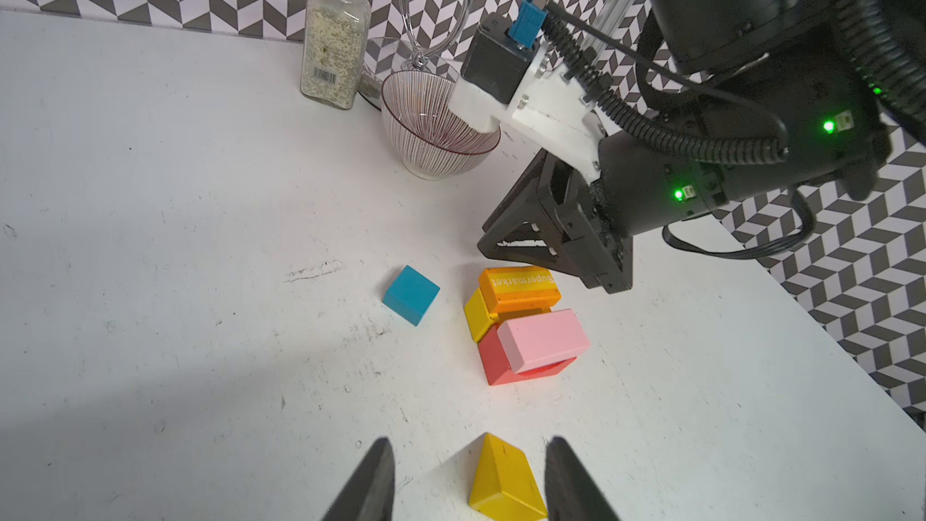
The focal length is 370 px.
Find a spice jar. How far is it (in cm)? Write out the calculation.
Pixel: (337, 35)
Endpoints: (305, 24), (367, 34)
Span in pixels = √((367 - 305)² + (34 - 24)²) = 63 px
Physical span ≈ 5.3 cm
Distance = focal length × physical span / span in pixels = 370 × 5.3 / 63 = 31.1 cm
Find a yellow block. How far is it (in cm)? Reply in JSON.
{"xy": [476, 313], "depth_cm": 27.2}
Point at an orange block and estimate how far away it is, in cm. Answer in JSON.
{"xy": [520, 286], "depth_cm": 26.9}
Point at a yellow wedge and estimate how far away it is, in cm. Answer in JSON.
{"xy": [505, 481], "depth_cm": 19.2}
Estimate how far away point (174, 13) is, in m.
0.37
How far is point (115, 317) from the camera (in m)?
0.20
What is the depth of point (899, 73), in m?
0.12
